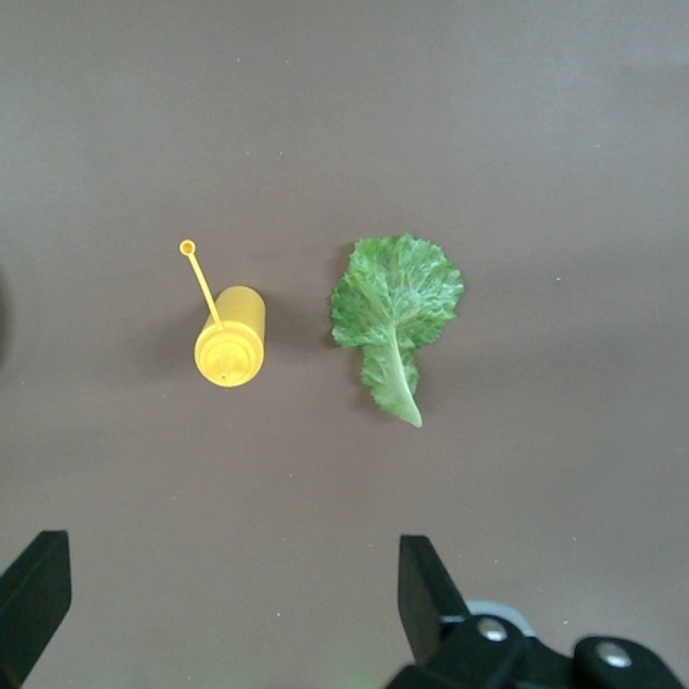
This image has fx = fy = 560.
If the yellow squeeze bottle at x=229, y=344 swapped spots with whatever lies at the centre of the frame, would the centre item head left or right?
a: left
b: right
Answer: a
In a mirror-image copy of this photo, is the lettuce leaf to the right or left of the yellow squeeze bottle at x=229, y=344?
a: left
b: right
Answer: a
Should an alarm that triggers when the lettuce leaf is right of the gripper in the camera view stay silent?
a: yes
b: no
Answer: b
